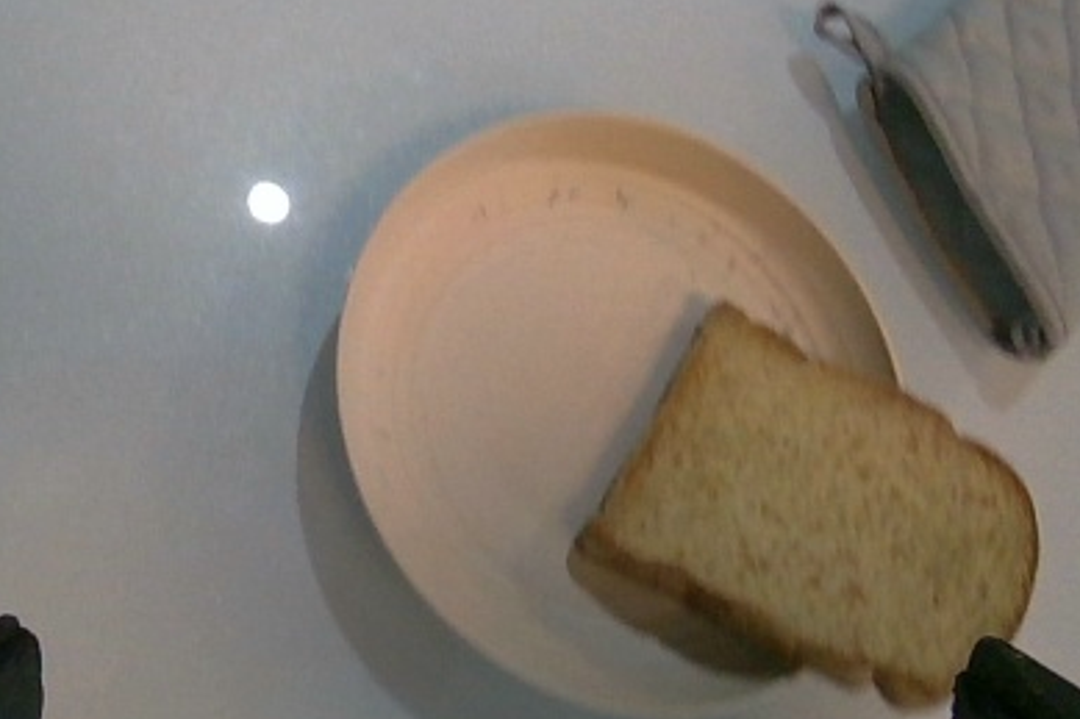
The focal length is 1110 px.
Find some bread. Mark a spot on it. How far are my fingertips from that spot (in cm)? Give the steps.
Where the fingertips would meet: pixel (486, 663), depth ≈ 10.2 cm
Bread: pixel (817, 509), depth ≈ 36.9 cm
Ahead = object depth - fingertip depth = 36.9 - 10.2 = 26.7 cm
Right of the fingertips ≈ 13.4 cm
Down from the fingertips ≈ 0.5 cm
Total distance = √(ahead² + right² + down²) = √(26.7² + 13.4² + 0.5²) = 29.9 cm
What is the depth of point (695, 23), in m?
0.480
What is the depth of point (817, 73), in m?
0.490
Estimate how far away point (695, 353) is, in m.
0.398
